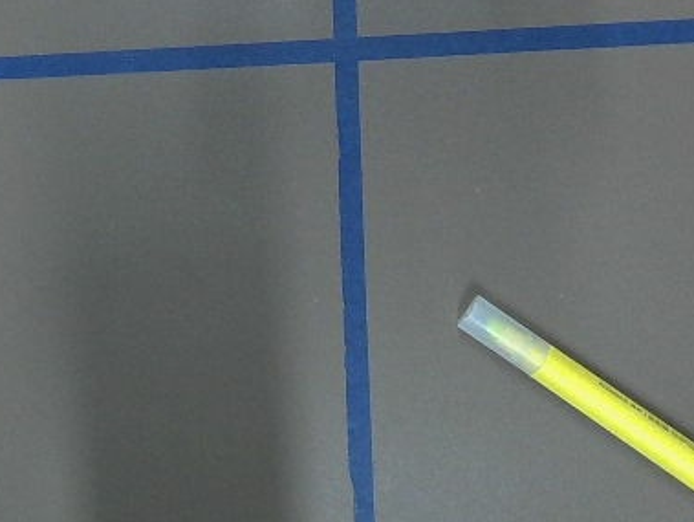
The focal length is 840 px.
Measure the yellow pen at x=601, y=402 to the point at x=174, y=83, straight line. [mm] No need to be exact. -> 221
Now find how far the point at x=563, y=508 is from the point at x=594, y=174. [mm] No need to be exact. -> 139
I want to know how far the yellow pen at x=601, y=402 is from the camera. [mm] No need to be exact. -> 349
Looking at this photo, what's the depth of the point at x=605, y=449 (mm)? No need to be exact. -> 360
Where along the depth axis is the point at x=392, y=402, counting from the camera (mm)? No need to be exact. -> 362
Please report the distance between the lens and the point at x=563, y=508. [mm] No need to be exact. -> 362
At what distance from the camera does the point at x=564, y=251 appear (mm)? No need to be exact. -> 355
what's the real distance the point at x=632, y=229 to the point at x=564, y=251
[mm] No need to be exact. -> 29
